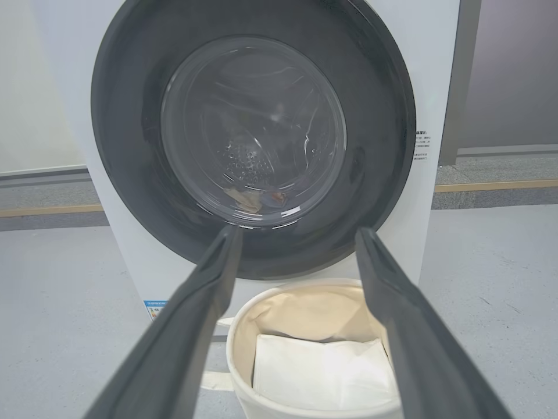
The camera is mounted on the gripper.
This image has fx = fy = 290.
Between the point at (47,220) and the perforated steel drum near (245,157), which is at greater depth? Tell me briefly.
The point at (47,220) is further away.
If I'm looking through this camera, how far away is the point at (88,330)? Roughly is fine. Tell me briefly.
Roughly 82 centimeters.
Checking: how far is the point at (199,81) from my camera right now? Roughly is fine. Tell me briefly.
Roughly 45 centimeters from the viewpoint.
Tell me how far into the scene the point at (307,149) sits, measured from the camera. Roughly is fine. Tell me briefly.
48 centimeters or so.
Work out how far the point at (37,205) is from the camera's viewpoint. Roughly is fine. Tell me briefly.
Estimated at 140 centimeters.
How far is the point at (550,330) from me, looking through this camera? Roughly is fine. Tell me briefly.
Close to 61 centimeters.
